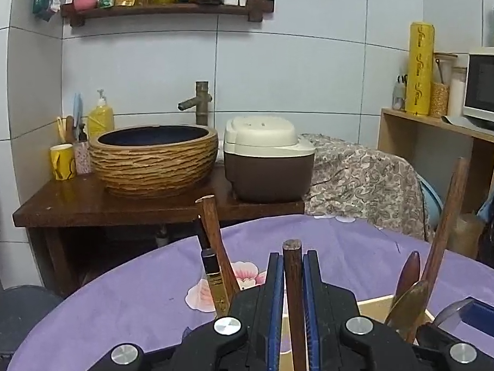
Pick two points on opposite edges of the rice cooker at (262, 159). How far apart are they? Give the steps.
Physical span ≈ 21.9 cm
Endpoints: (224, 159), (314, 159)
Span in the image = 314 - 224 = 90 px
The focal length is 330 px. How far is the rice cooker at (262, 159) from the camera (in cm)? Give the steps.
Depth = focal length * physical span / span in the image = 330 * 21.9 / 90 = 80.3 cm
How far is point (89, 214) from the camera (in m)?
0.699
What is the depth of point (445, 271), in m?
0.523
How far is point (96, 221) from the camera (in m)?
0.707
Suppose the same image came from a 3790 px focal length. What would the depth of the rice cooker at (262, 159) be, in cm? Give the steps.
Depth = focal length * physical span / span in the image = 3790 * 21.9 / 90 = 922.2 cm
